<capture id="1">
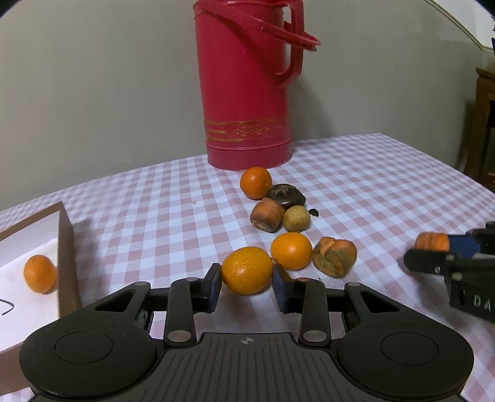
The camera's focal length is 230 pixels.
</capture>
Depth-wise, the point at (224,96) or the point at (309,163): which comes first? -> The point at (224,96)
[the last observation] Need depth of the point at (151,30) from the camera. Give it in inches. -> Roughly 12.4 inches
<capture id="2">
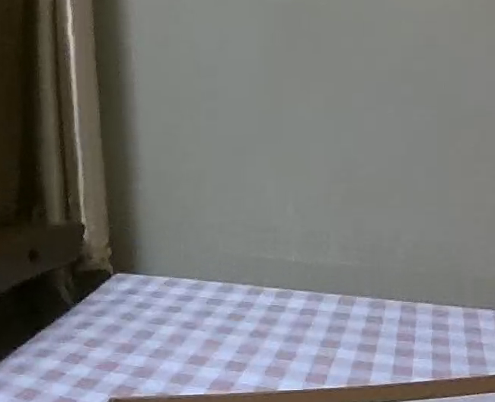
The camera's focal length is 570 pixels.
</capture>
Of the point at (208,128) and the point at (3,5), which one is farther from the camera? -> The point at (208,128)
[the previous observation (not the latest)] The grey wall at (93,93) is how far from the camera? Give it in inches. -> Roughly 13.5 inches
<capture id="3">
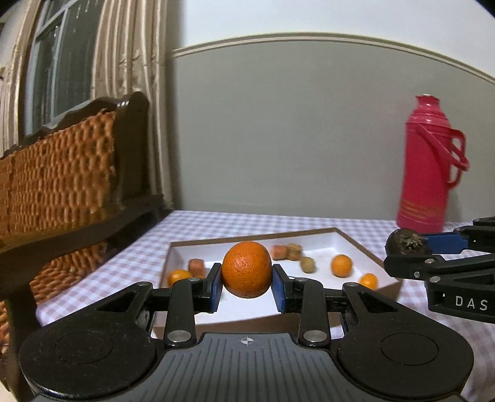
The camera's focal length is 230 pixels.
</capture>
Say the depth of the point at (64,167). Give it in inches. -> Roughly 24.2 inches
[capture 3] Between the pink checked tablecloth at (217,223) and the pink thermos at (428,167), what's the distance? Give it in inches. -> Roughly 22.7 inches
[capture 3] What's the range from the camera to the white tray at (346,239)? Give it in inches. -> Roughly 16.2 inches
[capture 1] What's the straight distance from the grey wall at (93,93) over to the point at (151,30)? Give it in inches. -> Roughly 6.8 inches
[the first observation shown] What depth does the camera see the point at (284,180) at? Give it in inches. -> Roughly 12.9 inches
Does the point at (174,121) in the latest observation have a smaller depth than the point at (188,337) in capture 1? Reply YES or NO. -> NO
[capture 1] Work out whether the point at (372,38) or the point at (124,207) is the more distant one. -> The point at (372,38)
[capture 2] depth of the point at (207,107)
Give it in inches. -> Roughly 23.8 inches
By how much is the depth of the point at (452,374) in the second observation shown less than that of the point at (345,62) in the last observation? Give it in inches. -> 5.5 inches
